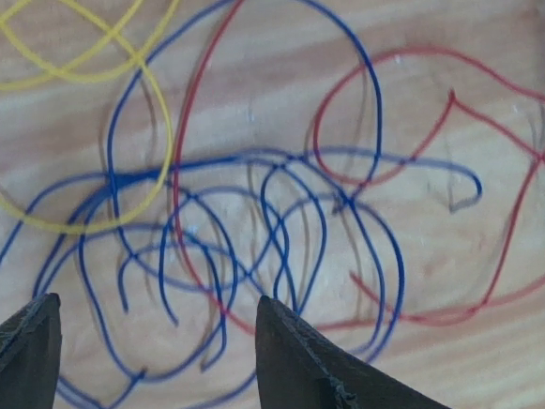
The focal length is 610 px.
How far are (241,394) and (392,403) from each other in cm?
20.4

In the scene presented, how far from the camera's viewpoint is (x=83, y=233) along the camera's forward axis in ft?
0.794

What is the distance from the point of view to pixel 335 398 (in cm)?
8.8

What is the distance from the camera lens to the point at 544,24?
0.298m

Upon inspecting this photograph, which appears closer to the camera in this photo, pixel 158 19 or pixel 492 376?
pixel 158 19

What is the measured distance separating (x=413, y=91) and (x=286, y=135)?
6.0 cm

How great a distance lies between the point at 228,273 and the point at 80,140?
0.086 meters

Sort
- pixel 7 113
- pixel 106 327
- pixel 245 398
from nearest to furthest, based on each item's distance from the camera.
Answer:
1. pixel 7 113
2. pixel 106 327
3. pixel 245 398

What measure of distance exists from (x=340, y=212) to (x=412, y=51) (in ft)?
0.246

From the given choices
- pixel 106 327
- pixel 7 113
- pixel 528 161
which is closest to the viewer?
pixel 7 113

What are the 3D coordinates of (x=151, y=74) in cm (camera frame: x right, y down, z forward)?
(-4.9, -5.2, 24.1)

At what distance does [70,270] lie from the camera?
245 mm

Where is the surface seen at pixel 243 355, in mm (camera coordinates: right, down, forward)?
(-14, 69, 278)

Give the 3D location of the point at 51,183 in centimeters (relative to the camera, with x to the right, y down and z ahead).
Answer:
(-9.0, -0.9, 23.7)

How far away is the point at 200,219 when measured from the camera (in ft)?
0.853

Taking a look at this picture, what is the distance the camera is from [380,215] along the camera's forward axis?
0.945ft

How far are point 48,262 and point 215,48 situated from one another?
0.111 m

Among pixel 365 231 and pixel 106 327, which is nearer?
pixel 106 327

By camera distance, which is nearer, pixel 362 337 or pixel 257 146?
pixel 257 146

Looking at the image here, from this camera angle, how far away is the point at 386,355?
30.3cm

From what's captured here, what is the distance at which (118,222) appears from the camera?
0.246 m

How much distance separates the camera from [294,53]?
262 millimetres

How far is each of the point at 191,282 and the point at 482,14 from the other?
171 mm
